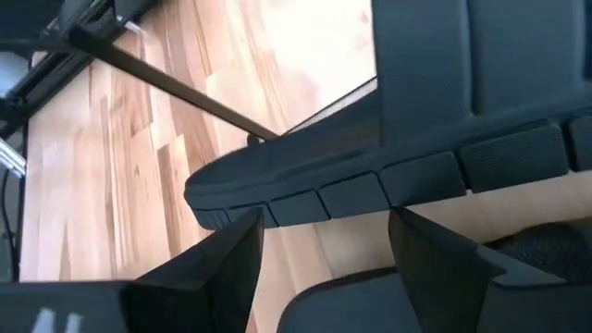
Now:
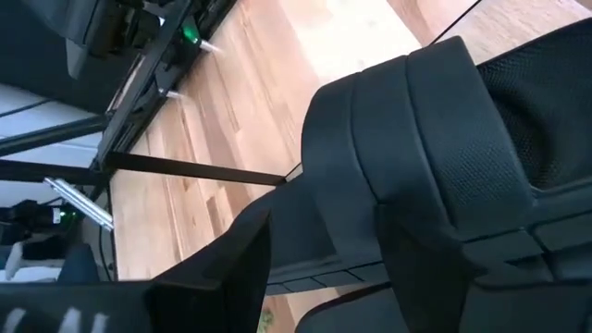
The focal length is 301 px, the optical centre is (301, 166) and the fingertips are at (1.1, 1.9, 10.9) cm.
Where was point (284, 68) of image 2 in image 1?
[275, 14]
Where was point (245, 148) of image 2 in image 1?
[216, 96]
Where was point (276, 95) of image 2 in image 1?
[261, 40]
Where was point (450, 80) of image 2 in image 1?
out of view
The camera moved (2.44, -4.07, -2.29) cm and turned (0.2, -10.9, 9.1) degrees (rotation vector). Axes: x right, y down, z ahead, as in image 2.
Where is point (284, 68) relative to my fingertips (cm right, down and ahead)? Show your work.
Match in image 1: (275, 14)
Lens distortion: small
Without the rotation = (275, 14) rotated by (-0.2, 10.9, -9.1) degrees = (309, 18)
Parallax in y = 18 − 68 = -50 px
Pixels from centre = 18 − 166 = -148 px
Depth = (focal length × move down − pixels from centre × move ahead) / parallax = (301 × (-4.07) − (-148) × (-2.29)) / (-50) = (-1225.07 − 338.92) / (-50) = -1563.99 / (-50) = 31.3 cm
Right of the camera = (x − centre x) × depth / focal length = (284 − 301) × 31.3 / 301 = -1.8 cm
Down from the camera = (y − centre y) × depth / focal length = (68 − 166) × 31.3 / 301 = -10.2 cm
From the fingertips = (right, down, depth) − fingertips = (-1.8, -10.2, 31.3) − (1.1, 1.9, 10.9) = (-2.9, -12.1, 20.4) cm
Would closing now pinch that exact spot? no
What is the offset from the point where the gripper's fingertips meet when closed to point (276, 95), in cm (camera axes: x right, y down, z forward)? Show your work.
Match in image 1: (261, 40)
Lens distortion: small
Without the rotation = (261, 40) rotated by (-0.2, 10.9, -9.1) degrees = (299, 46)
Parallax in y = 46 − 95 = -49 px
Pixels from centre = 46 − 166 = -120 px
Depth = (focal length × move down − pixels from centre × move ahead) / parallax = (301 × (-4.07) − (-120) × (-2.29)) / (-49) = (-1225.07 − 274.8) / (-49) = -1499.87 / (-49) = 30.6 cm
Right of the camera = (x − centre x) × depth / focal length = (276 − 301) × 30.6 / 301 = -2.5 cm
Down from the camera = (y − centre y) × depth / focal length = (95 − 166) × 30.6 / 301 = -7.2 cm
From the fingertips = (right, down, depth) − fingertips = (-2.5, -7.2, 30.6) − (1.1, 1.9, 10.9) = (-3.6, -9.1, 19.7) cm
Would closing now pinch that exact spot? no
